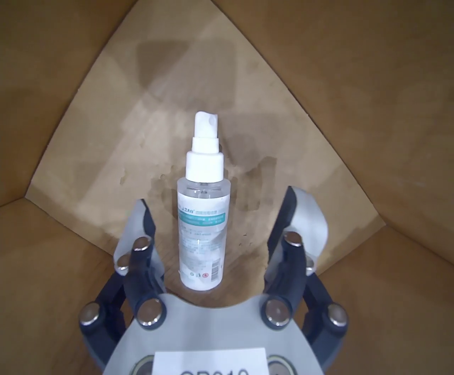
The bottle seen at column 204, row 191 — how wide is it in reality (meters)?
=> 0.037
